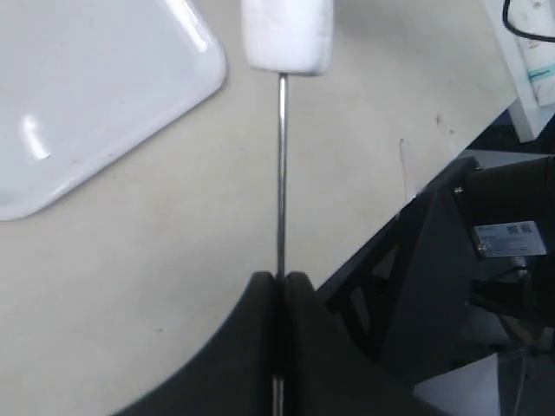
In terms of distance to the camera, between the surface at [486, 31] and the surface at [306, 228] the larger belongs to the surface at [486, 31].
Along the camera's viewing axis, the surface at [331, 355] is 76 mm out.
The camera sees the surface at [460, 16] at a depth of 673 mm.
